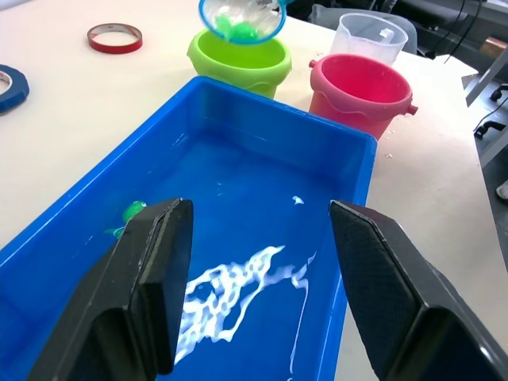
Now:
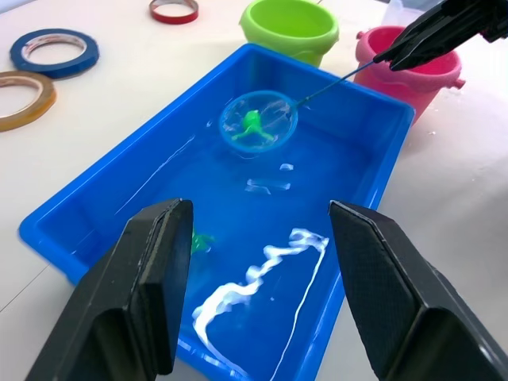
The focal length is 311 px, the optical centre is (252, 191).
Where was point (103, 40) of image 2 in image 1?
[32, 73]
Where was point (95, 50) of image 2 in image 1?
[24, 85]
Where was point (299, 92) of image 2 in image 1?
[257, 125]
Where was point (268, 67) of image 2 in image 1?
[222, 100]
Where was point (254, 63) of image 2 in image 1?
[206, 97]
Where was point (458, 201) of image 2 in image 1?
[423, 225]
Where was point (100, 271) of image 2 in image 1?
on the gripper
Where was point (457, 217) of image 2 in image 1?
[425, 242]
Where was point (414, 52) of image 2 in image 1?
moved
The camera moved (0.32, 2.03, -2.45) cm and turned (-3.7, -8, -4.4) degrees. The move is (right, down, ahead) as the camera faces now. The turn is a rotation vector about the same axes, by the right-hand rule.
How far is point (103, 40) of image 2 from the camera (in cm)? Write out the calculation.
Match in image 1: (32, 73)
Lens distortion: small
With the camera's turn undone = (32, 73) rotated by (3.7, 8, 4.4) degrees = (96, 46)
Disparity in x = 96 − 103 = -7 px, too small to triangulate
Depth ≈ 43.7 cm
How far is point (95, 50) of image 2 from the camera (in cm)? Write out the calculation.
Match in image 1: (24, 85)
Lens distortion: small
With the camera's turn undone = (24, 85) rotated by (3.7, 8, 4.4) degrees = (89, 57)
Disparity in y = 57 − 50 = 7 px, too small to triangulate
Depth ≈ 40.0 cm
